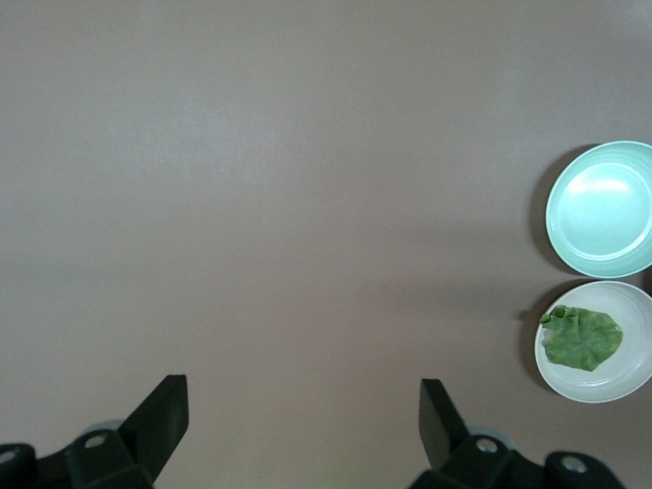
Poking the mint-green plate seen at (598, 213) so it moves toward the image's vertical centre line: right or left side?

right

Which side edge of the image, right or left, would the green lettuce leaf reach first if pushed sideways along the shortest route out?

right

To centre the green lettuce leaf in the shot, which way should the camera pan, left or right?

right

